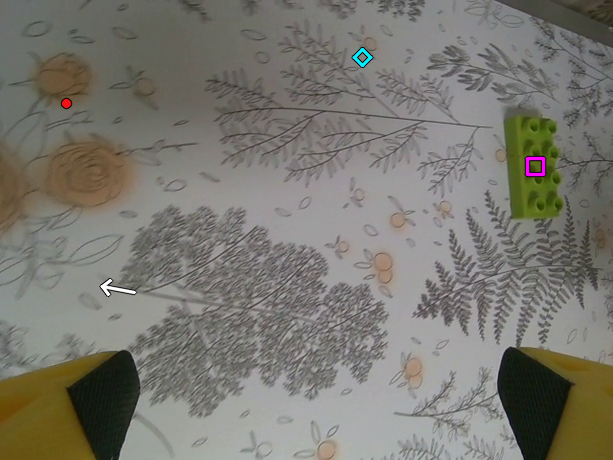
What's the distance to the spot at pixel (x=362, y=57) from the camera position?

19.9 centimetres

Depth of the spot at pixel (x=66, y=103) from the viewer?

14.7 centimetres

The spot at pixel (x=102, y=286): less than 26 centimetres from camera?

Yes

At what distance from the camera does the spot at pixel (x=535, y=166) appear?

23.0 centimetres

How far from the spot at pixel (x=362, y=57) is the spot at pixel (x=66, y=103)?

14.2 centimetres

